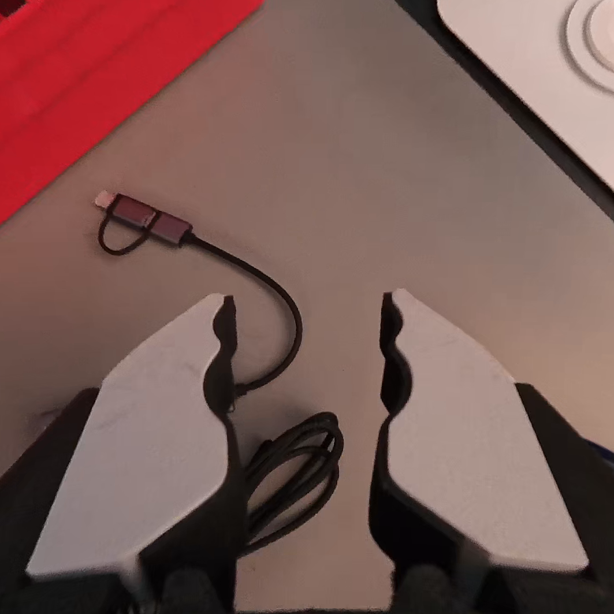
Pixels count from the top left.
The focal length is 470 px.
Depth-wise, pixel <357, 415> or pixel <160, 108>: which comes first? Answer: pixel <357, 415>
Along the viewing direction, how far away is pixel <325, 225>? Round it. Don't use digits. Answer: twenty-nine centimetres
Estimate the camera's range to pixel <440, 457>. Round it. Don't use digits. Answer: eight centimetres
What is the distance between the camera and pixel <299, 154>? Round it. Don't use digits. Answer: thirty centimetres
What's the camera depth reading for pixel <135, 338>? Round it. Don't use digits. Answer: twenty-seven centimetres
